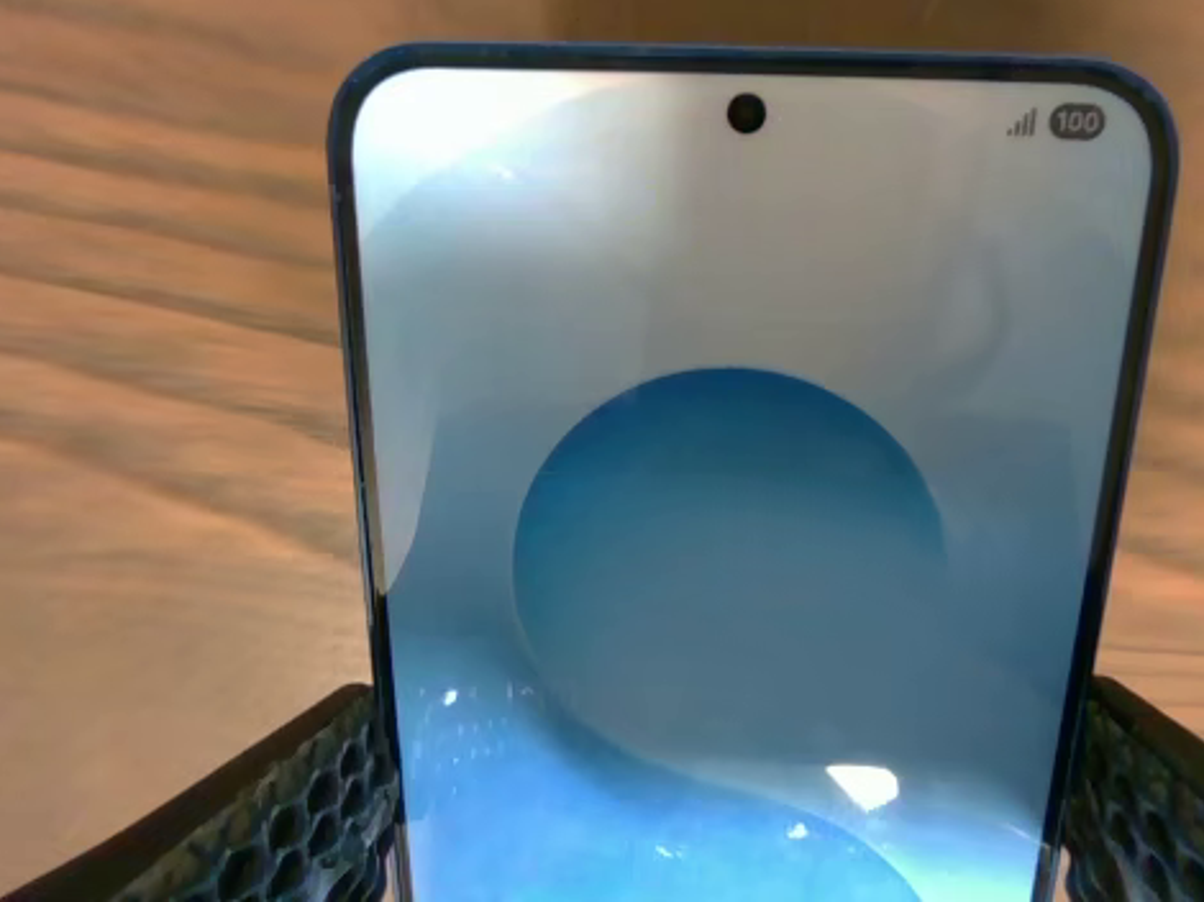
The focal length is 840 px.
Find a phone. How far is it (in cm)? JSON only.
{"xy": [749, 283], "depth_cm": 7.5}
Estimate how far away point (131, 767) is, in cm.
14.5
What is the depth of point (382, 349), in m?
0.078
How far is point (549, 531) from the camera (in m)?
0.082
